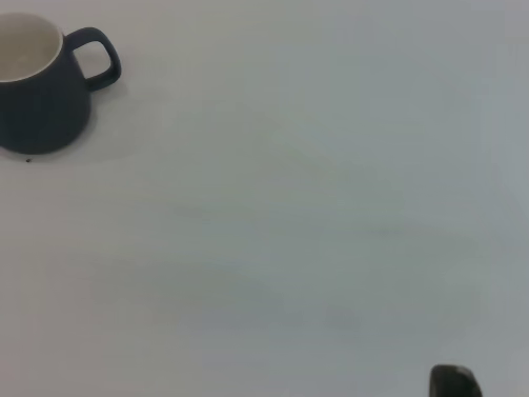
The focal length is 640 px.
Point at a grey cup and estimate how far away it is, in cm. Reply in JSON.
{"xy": [43, 83], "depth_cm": 48.5}
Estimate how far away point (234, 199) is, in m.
0.536
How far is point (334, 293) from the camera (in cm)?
50.2
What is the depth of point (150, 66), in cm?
60.1
